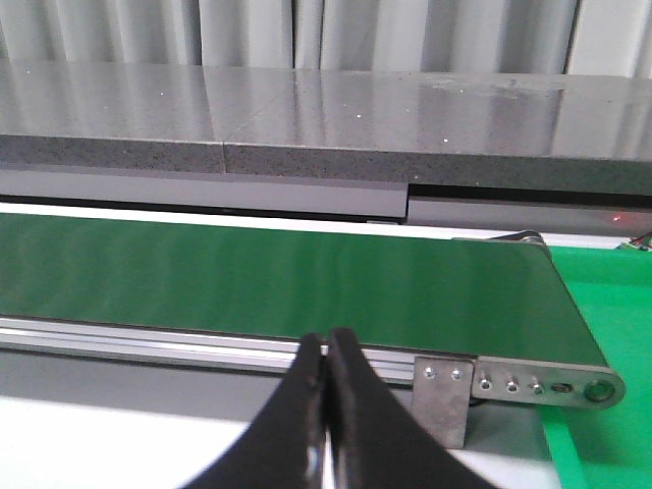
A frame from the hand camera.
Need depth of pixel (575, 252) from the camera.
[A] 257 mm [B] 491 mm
B
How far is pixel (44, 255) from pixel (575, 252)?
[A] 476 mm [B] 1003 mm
A
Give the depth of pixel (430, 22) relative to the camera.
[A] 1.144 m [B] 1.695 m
A
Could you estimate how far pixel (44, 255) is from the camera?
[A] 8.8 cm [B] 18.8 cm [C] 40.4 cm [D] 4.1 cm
C
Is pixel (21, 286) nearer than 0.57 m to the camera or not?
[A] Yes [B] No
A
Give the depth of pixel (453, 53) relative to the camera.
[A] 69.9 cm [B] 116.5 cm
B
